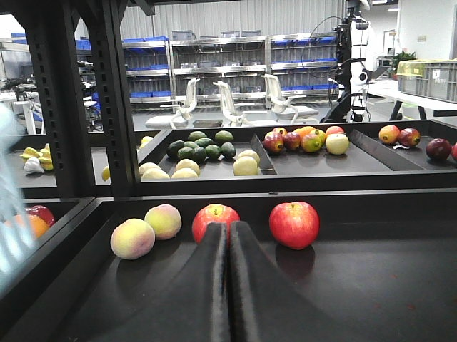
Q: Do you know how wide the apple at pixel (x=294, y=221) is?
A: ~9.7 centimeters
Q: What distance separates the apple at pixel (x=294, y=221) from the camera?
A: ~67.4 centimeters
